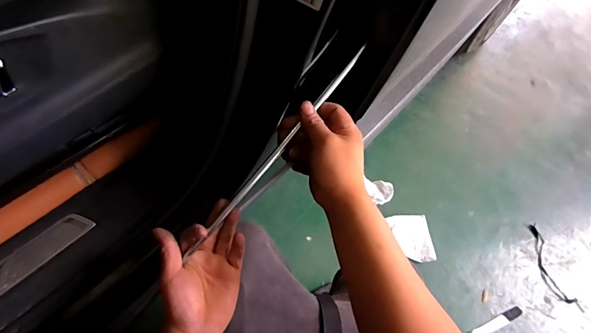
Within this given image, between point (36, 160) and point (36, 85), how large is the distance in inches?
4.77

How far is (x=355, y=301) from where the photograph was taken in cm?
40.7

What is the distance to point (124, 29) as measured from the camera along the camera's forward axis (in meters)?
0.421

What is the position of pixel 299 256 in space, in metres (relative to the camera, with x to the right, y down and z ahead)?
(0.009, 0.260, 1.003)

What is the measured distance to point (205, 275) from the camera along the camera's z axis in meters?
0.442

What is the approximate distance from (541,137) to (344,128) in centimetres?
126.5

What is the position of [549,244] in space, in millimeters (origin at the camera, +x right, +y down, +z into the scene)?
(827, 252, 1178)

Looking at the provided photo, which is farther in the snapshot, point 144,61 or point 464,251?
point 464,251

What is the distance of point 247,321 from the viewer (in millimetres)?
529

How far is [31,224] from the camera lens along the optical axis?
48.3 centimetres

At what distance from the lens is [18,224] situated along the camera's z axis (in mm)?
473

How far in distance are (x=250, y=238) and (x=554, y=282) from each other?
100.4cm

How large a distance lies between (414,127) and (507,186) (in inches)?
14.80

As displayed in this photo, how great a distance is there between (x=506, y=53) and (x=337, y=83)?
1548 millimetres

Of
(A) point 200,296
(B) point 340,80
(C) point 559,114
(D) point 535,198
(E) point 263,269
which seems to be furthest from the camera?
(C) point 559,114

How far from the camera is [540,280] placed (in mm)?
1096

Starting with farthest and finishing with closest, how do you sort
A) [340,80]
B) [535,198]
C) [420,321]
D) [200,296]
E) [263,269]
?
[535,198]
[263,269]
[340,80]
[200,296]
[420,321]

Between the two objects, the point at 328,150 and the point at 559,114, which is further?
the point at 559,114

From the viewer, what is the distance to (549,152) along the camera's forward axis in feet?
4.517

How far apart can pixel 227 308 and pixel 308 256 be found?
59.4 centimetres

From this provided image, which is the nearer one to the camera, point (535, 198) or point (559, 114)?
point (535, 198)

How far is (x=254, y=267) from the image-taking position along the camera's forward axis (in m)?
0.590

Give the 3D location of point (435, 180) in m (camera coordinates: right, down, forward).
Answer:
(0.463, 0.043, 1.172)
